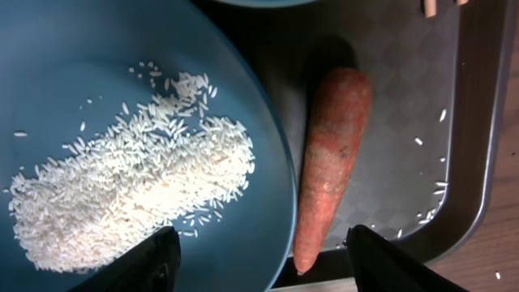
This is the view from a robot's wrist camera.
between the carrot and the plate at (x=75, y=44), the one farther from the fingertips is the plate.
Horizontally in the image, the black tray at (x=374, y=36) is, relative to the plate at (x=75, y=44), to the right.
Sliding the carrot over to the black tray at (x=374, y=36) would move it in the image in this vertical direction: up.
